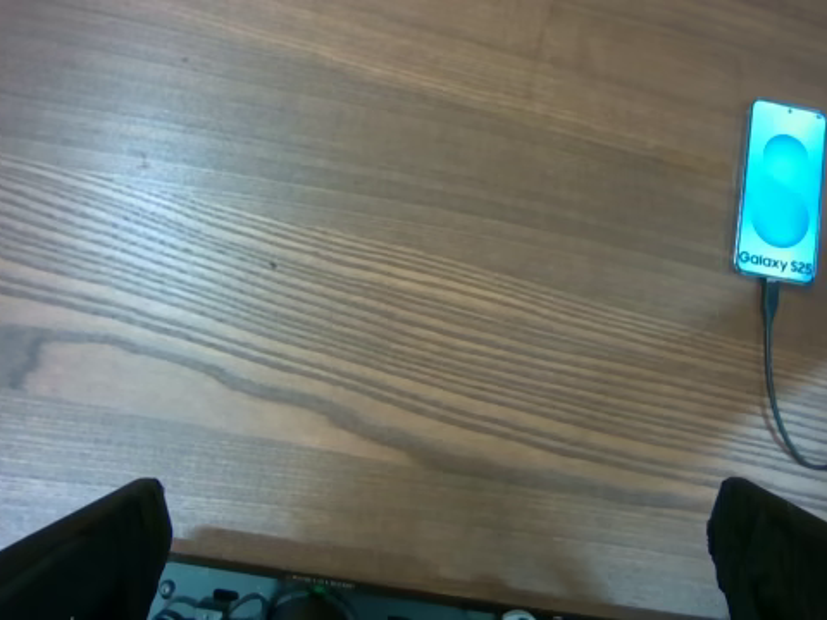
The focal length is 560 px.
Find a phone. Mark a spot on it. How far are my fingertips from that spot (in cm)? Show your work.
Where the fingertips would meet: pixel (438, 508), depth ≈ 9.5 cm
Phone: pixel (789, 128), depth ≈ 45.1 cm
Forward = object depth - fingertip depth = 45.1 - 9.5 = 35.6 cm
Right of the fingertips ≈ 28.3 cm
Down from the fingertips ≈ -18.3 cm
Total distance = sqrt(forward^2 + right^2 + down^2) = sqrt(35.6^2 + 28.3^2 + (-18.3)^2) = 49.0 cm
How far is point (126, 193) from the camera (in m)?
0.38
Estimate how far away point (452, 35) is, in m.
0.42
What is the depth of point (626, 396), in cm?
42.0
